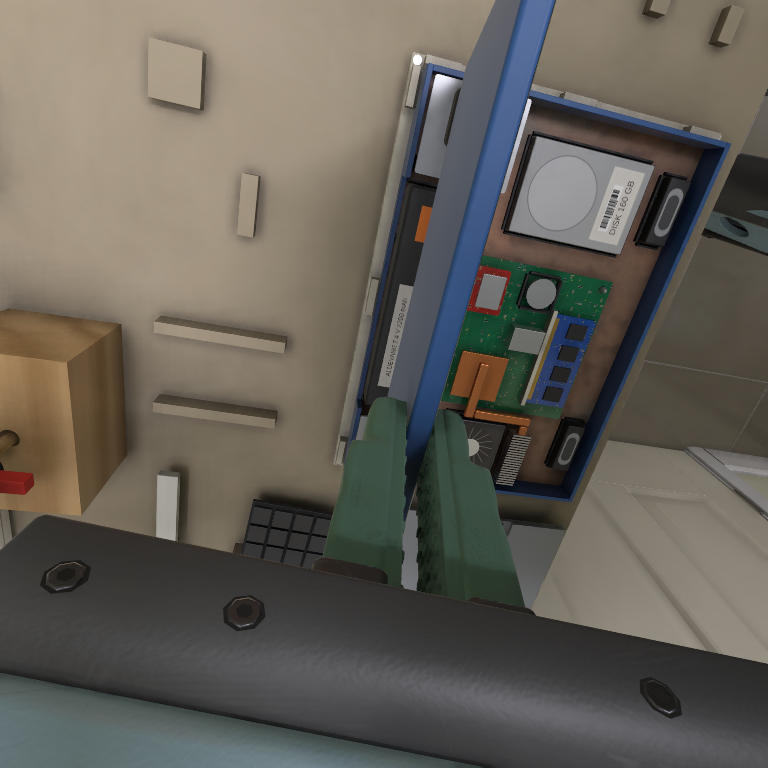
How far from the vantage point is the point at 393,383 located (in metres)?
0.264

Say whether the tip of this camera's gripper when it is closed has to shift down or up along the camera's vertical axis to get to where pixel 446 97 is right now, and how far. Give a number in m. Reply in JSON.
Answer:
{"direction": "up", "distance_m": 0.167}

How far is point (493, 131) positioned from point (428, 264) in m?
0.090

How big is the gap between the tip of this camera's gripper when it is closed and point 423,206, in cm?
17.2

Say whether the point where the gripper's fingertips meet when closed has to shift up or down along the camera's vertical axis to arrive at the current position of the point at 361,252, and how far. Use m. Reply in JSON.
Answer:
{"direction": "up", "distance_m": 0.102}

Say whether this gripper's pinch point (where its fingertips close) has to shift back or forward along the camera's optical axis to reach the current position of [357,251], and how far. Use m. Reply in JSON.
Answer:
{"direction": "forward", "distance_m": 0.161}

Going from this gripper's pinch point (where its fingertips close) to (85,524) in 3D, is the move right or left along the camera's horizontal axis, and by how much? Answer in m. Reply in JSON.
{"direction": "left", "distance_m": 0.048}

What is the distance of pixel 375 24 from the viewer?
0.863 feet

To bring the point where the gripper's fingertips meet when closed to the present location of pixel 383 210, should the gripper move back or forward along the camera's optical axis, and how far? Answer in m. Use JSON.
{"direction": "forward", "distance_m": 0.146}

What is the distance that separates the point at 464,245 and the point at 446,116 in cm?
18.2

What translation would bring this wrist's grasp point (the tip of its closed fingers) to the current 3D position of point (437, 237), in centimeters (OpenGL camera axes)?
(1.1, 6.9, -2.5)

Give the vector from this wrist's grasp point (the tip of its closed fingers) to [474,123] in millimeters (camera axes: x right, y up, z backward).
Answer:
(16, 87, 19)

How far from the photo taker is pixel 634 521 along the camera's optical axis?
1.019 meters

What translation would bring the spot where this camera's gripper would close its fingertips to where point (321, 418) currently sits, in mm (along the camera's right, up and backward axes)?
(-57, -11, -210)

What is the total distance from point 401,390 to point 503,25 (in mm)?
118

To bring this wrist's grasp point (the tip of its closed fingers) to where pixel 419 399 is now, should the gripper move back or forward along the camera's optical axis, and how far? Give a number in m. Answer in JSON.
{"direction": "back", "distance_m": 0.023}

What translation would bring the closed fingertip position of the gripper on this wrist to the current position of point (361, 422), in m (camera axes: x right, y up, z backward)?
(-0.024, -0.012, -0.176)

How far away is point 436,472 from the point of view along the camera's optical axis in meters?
0.115

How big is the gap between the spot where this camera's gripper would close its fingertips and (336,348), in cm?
19.7

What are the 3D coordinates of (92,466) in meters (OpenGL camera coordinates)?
(-0.187, -0.053, -0.305)
